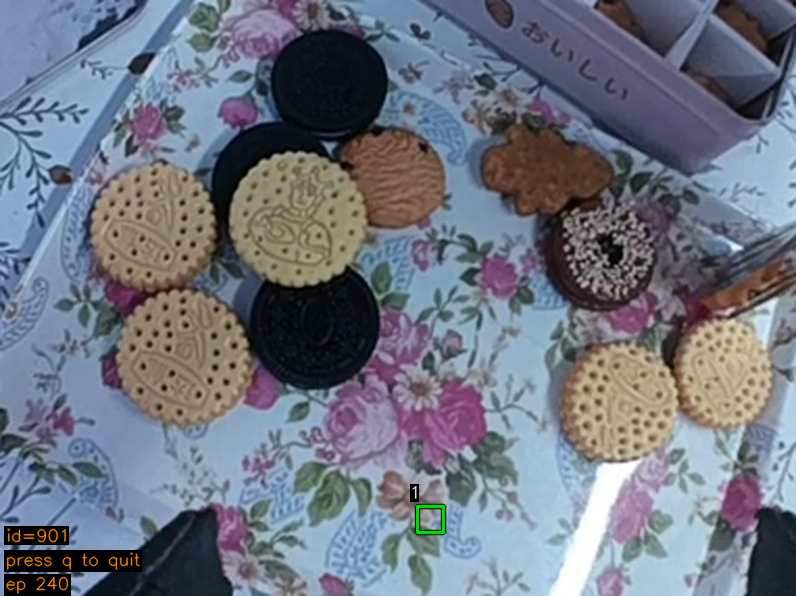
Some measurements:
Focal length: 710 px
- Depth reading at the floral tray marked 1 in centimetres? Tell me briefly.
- Roughly 24 cm from the viewpoint.
